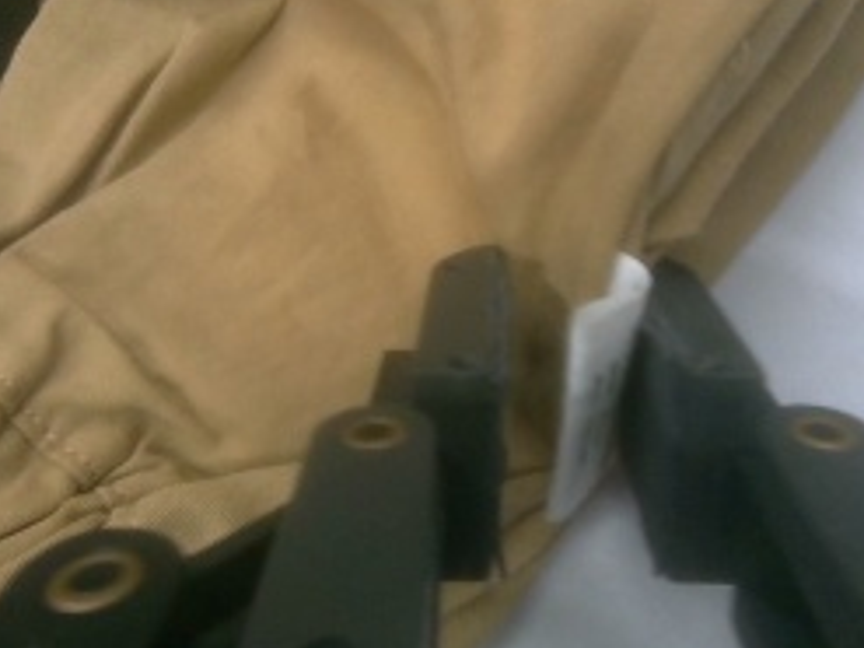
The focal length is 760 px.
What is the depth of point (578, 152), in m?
0.090
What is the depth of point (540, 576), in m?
0.095
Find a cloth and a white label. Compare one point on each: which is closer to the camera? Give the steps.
Cloth: at (327, 103), depth ≈ 12.7 cm
White label: at (596, 366), depth ≈ 8.1 cm
Depths: 8.1 < 12.7
Closer to the camera: white label
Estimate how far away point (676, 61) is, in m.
0.083
